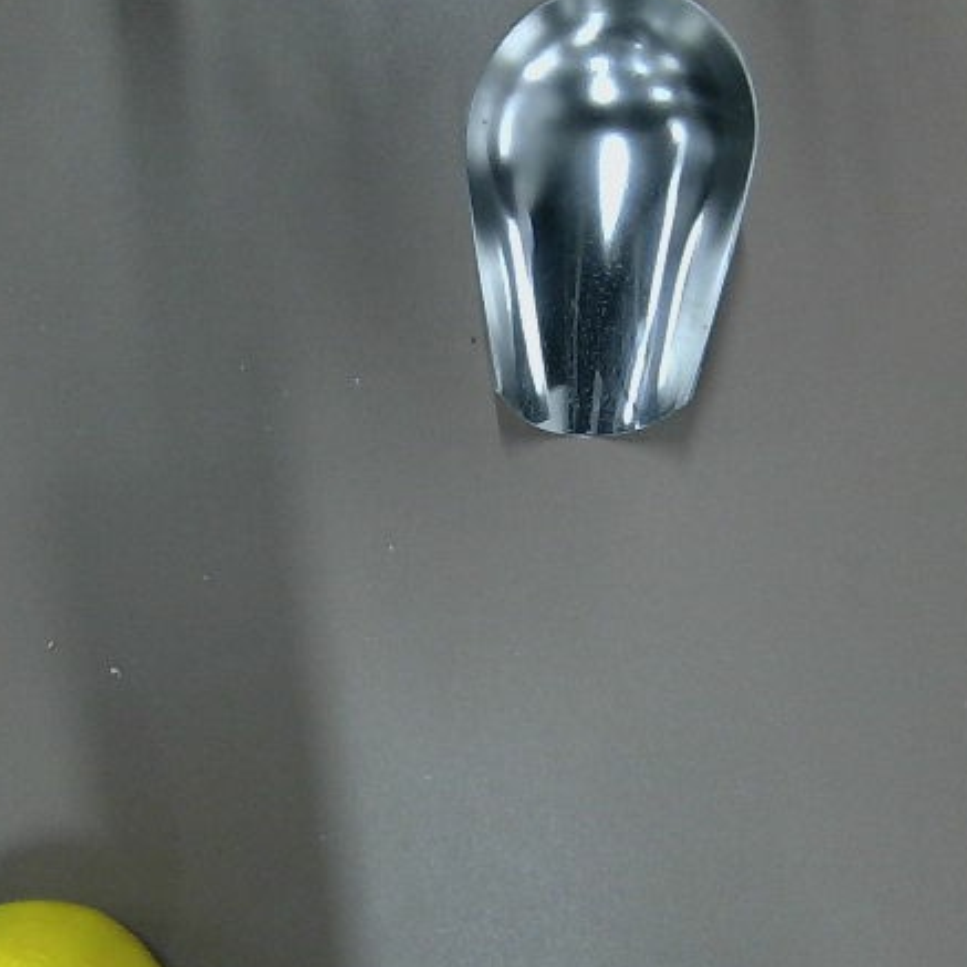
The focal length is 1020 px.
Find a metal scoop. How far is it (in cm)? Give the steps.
Position in the image: (614, 120)
Endpoints: (472, 210), (742, 210)
Size in the image = 742 - 472 = 270 px
Physical size: about 9.3 cm
Depth = focal length * physical size / size in the image = 1020 * 9.3 / 270 = 35.1 cm
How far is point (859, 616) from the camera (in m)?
0.375
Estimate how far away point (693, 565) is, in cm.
37.7
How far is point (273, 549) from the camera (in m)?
0.384
